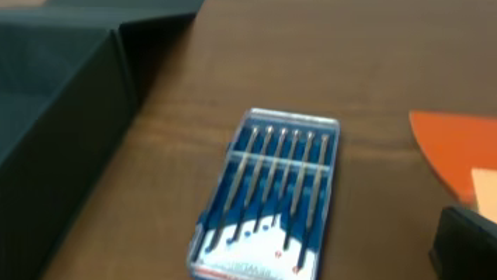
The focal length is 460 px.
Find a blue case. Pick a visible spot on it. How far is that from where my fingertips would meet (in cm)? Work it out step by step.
Where the fingertips would meet: pixel (212, 246), depth ≈ 9.5 cm
Blue case: pixel (260, 261), depth ≈ 25.9 cm
Ahead = object depth - fingertip depth = 25.9 - 9.5 = 16.4 cm
Right of the fingertips ≈ 2.7 cm
Down from the fingertips ≈ 6.9 cm
Distance = √(ahead² + right² + down²) = √(16.4² + 2.7² + 6.9²) = 18.0 cm
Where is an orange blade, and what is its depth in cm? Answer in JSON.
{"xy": [465, 142], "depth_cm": 30.1}
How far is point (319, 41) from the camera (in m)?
0.44
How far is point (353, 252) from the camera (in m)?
0.26
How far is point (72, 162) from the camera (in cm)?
28.8
